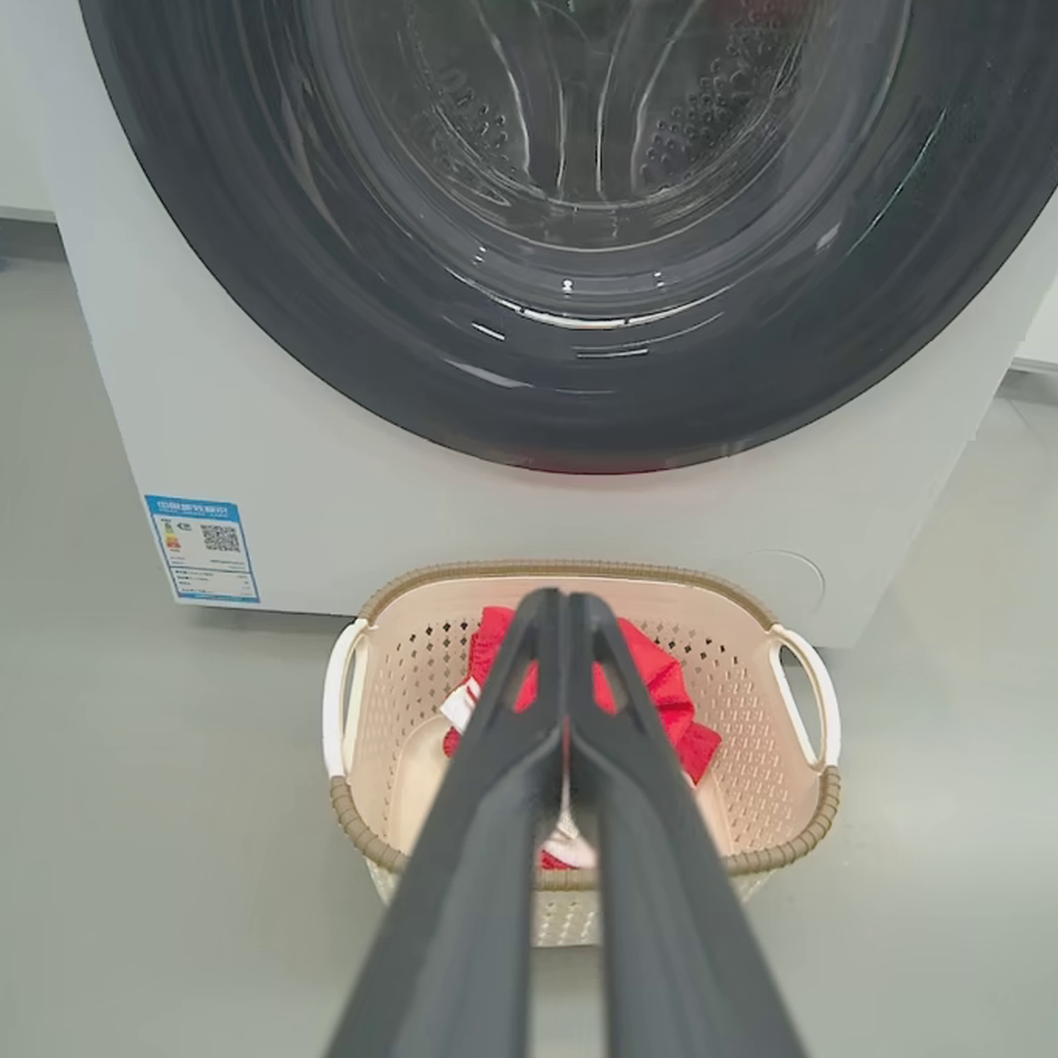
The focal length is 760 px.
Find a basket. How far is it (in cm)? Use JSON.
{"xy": [768, 795], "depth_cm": 47.0}
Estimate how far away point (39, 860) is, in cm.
46.0
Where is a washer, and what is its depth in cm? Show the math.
Pixel: (568, 228)
Endpoints: (79, 294), (1043, 294)
Size in the image = 1043 − 79 = 964 px
Real size ≈ 56.5 cm
Depth = focal length × real size / size in the image = 760 × 56.5 / 964 = 44.5 cm
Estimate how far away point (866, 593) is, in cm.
61.2
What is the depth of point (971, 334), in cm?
45.9
